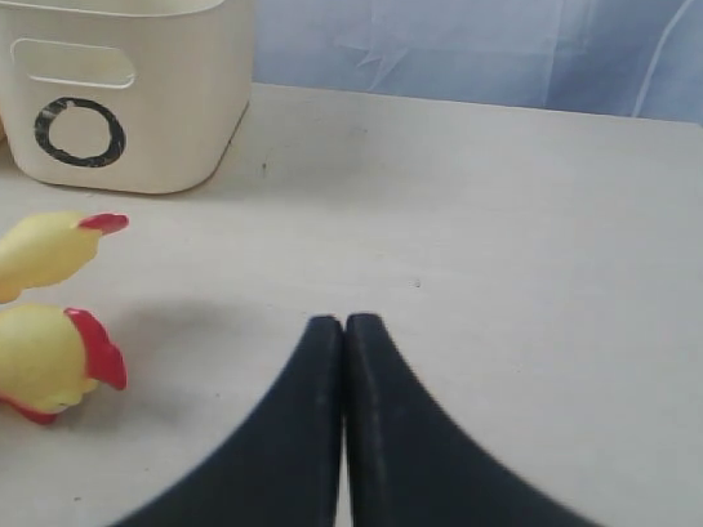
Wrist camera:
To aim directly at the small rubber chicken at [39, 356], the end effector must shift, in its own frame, down.
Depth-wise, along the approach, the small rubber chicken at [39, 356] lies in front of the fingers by 151 millimeters.
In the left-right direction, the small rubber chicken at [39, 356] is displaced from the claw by 139 millimeters to the left.
